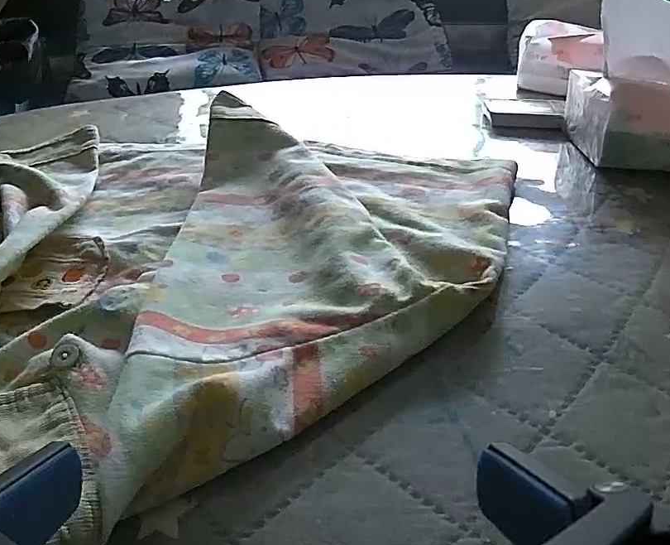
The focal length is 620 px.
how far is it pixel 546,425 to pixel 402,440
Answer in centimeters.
Around 5.7 centimetres
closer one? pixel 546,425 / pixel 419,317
Pixel 546,425
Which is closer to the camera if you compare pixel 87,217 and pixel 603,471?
Pixel 603,471
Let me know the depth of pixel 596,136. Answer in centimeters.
Around 41.9 centimetres
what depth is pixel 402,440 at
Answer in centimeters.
Around 21.8 centimetres
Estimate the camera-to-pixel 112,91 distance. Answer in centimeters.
Around 166.8 centimetres
